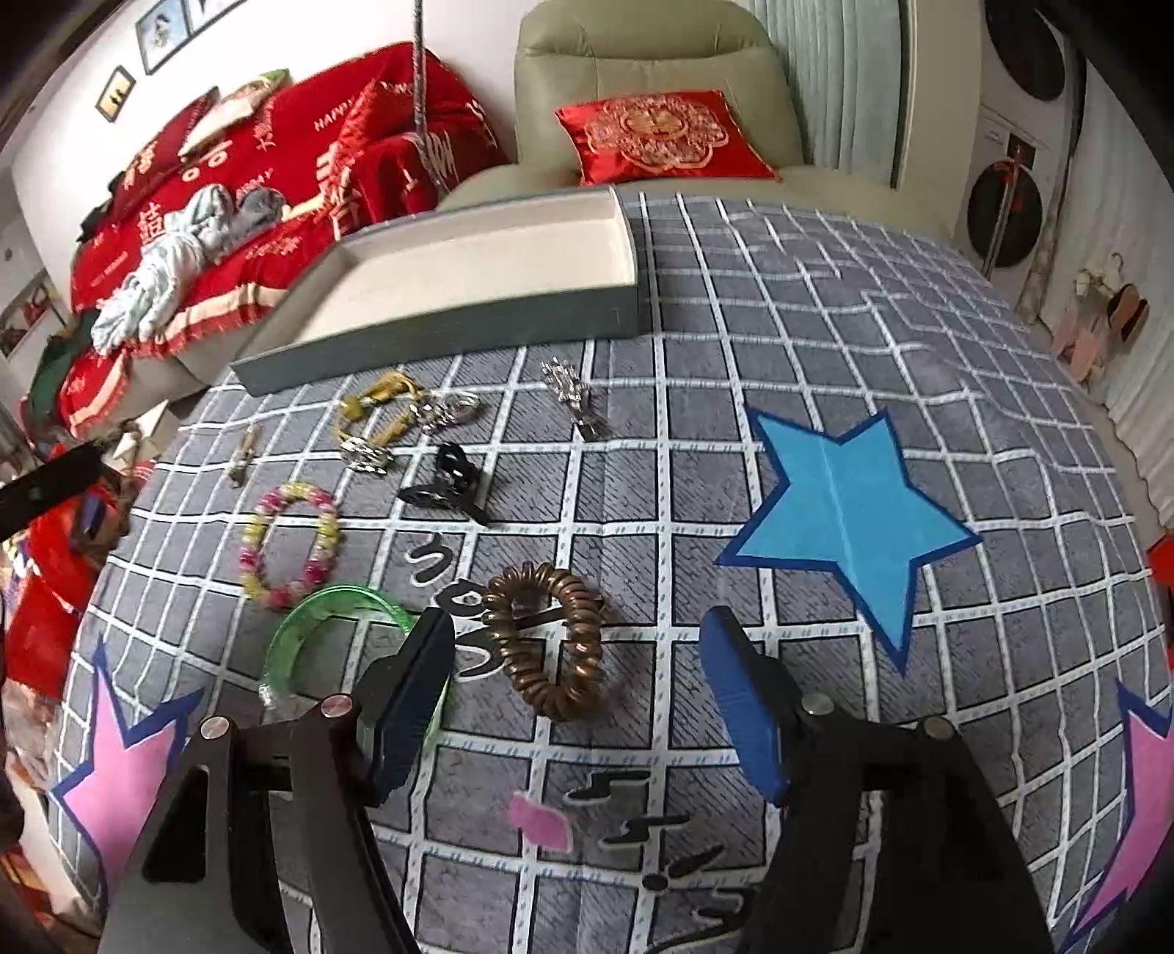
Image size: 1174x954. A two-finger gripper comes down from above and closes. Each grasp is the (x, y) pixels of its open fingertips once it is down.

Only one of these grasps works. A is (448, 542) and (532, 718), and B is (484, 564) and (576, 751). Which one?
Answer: B

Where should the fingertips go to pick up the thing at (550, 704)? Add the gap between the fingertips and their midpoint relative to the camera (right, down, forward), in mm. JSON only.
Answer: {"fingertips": [[471, 663], [628, 597]], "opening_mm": 60, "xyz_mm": [-9, 45, 151]}

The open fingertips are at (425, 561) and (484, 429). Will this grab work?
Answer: Yes

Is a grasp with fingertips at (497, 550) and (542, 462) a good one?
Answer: No

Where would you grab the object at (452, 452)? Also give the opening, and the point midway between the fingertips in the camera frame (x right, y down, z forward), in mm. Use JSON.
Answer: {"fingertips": [[429, 531], [474, 449]], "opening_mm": 44, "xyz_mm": [-53, -6, 189]}

